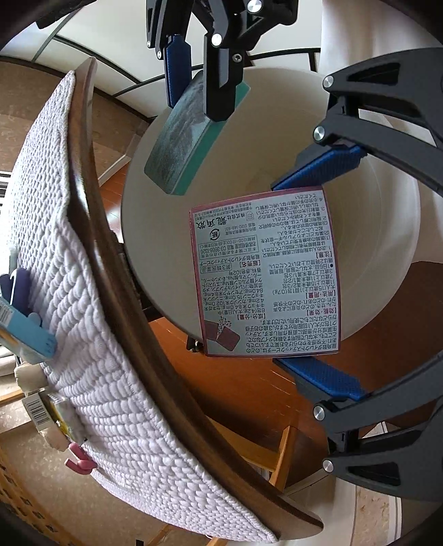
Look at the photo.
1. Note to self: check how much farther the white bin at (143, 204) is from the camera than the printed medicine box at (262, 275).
7.7 cm more distance.
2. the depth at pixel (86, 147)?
Close to 10.9 cm.
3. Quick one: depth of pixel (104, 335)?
Looks like 9.1 cm.
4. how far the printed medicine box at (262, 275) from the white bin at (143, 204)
I'd say 14.6 cm.
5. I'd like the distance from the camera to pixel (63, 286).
Pixel (63, 286) sits about 10.5 cm away.
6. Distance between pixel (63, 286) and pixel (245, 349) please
Just about 12.1 cm.
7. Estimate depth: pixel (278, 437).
Depth: 95.3 cm.
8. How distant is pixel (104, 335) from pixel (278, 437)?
Approximately 134.0 cm.
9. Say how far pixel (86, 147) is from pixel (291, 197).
About 14.9 cm apart.
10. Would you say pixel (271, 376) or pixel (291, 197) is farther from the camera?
Pixel (271, 376), by depth.
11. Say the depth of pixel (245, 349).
About 11.7 cm from the camera.
